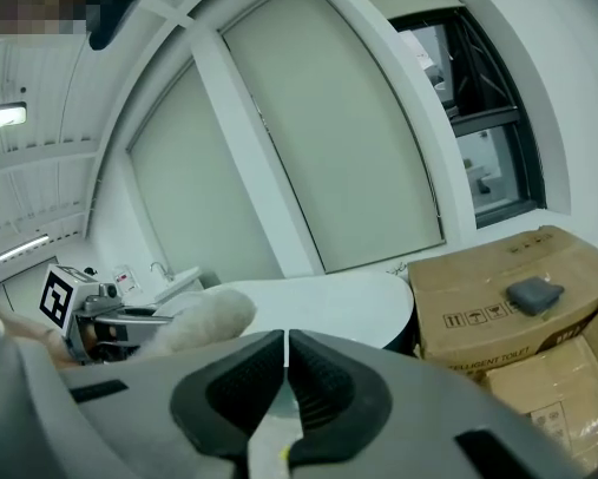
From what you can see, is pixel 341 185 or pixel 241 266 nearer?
pixel 341 185

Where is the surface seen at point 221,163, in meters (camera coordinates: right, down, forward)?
(-0.561, -0.554, 1.171)

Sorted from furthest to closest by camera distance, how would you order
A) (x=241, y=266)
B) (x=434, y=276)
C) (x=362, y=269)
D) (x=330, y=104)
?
(x=241, y=266) → (x=362, y=269) → (x=330, y=104) → (x=434, y=276)

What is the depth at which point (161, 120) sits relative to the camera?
48.45 inches

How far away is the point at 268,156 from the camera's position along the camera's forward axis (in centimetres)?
95.0

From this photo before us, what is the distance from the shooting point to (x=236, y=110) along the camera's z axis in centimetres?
88.0

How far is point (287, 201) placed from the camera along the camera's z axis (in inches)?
39.25

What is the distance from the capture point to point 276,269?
1.292 meters

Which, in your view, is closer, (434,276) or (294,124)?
(434,276)

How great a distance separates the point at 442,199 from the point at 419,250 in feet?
1.071

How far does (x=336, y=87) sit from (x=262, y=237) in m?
1.054

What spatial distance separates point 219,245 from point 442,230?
5.174ft

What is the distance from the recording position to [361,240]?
3.467 ft

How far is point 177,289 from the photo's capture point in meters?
1.183

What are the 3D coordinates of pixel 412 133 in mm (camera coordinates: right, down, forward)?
(604, -555, 783)

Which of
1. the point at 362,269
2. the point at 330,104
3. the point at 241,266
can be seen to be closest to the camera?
the point at 330,104

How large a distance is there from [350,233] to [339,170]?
37.5 centimetres

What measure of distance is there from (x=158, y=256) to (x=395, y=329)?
2.202m

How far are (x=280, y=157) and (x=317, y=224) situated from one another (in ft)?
1.588

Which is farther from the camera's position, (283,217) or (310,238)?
(310,238)

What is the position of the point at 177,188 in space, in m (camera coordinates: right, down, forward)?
(-1.092, -0.466, 1.383)

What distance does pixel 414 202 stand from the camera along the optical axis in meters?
0.892

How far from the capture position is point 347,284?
0.879 meters
